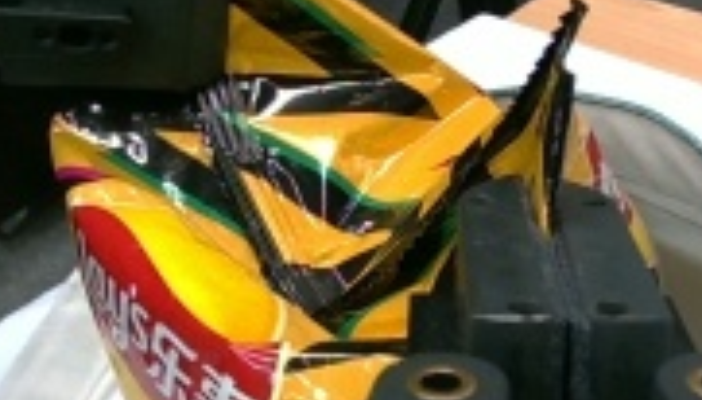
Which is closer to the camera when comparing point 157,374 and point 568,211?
point 568,211

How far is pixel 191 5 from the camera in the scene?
15.9 cm

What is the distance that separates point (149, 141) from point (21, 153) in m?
1.243

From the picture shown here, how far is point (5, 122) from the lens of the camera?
129.0 centimetres

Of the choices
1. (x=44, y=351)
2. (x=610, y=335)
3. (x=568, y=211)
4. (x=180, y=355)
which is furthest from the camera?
(x=44, y=351)

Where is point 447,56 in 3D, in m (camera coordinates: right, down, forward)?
(0.057, -0.083, 0.486)

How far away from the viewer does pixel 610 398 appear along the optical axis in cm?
7.5

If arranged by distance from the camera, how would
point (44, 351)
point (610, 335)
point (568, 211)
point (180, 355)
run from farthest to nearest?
point (44, 351)
point (180, 355)
point (568, 211)
point (610, 335)

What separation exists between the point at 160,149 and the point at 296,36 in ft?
0.113

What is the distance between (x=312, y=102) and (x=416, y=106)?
21 mm

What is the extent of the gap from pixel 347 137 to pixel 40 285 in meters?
1.258

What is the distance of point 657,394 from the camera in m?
0.066

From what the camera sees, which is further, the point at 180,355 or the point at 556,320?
the point at 180,355

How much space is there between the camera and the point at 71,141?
0.170 m

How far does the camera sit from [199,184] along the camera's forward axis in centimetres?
16.6

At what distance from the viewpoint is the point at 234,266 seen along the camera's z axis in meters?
0.158

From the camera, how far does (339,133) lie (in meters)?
0.167

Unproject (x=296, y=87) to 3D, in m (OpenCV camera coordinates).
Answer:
(-0.010, -0.022, 0.170)

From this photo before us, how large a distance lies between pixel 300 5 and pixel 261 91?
0.73 inches

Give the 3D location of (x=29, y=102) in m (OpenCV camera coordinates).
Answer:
(-0.465, -0.143, 1.299)

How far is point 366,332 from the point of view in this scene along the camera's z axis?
0.149m
